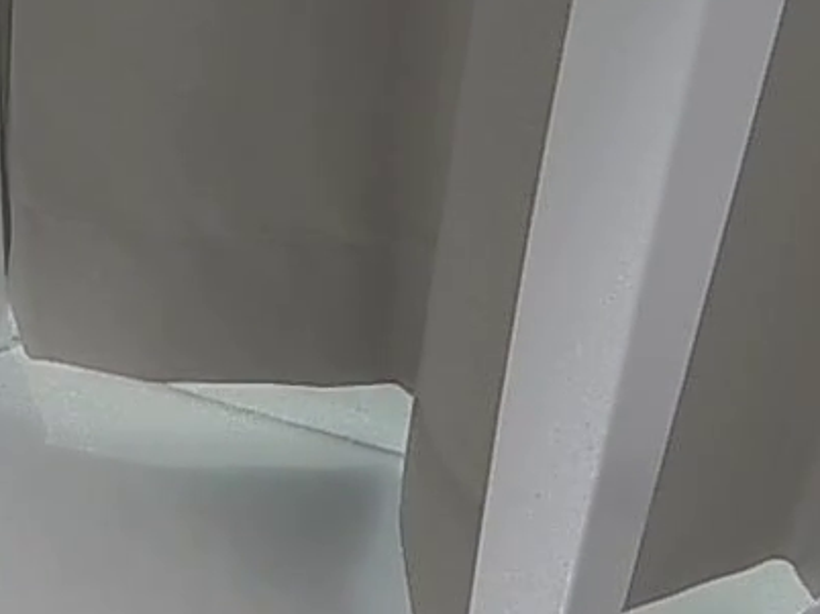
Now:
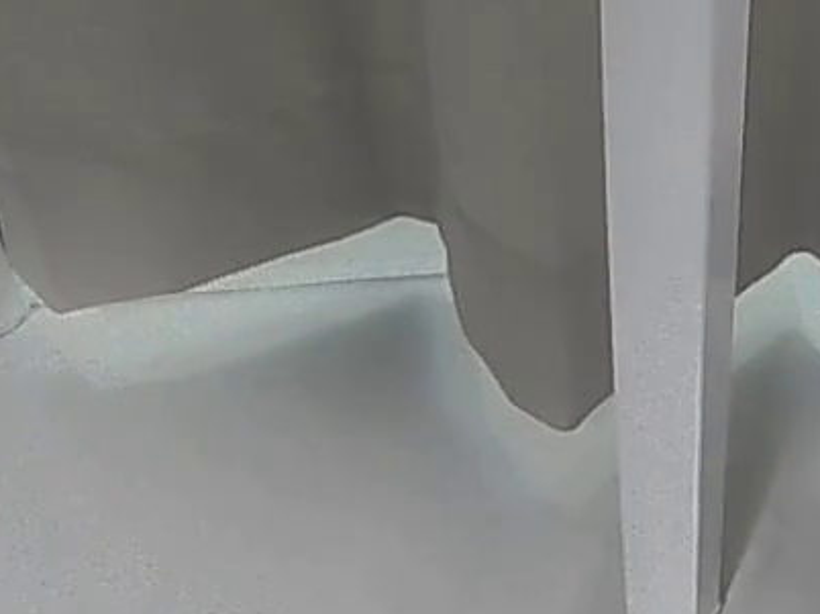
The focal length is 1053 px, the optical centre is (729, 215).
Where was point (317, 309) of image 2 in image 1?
[278, 446]
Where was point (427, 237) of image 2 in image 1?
[402, 414]
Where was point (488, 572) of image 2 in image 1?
out of view
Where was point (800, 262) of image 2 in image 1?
[770, 573]
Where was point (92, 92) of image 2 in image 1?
[122, 163]
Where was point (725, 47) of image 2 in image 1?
[645, 365]
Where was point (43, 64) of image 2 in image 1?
[85, 119]
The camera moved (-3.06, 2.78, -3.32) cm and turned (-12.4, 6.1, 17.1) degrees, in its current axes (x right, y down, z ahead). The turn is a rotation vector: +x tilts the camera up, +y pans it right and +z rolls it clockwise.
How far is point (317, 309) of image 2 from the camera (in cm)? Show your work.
Match in image 1: (278, 446)
Lens distortion: too large to triangulate
Depth by eye ≈ 48.6 cm
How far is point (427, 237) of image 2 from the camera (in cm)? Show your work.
Match in image 1: (402, 414)
Lens distortion: too large to triangulate
Depth by eye ≈ 50.3 cm
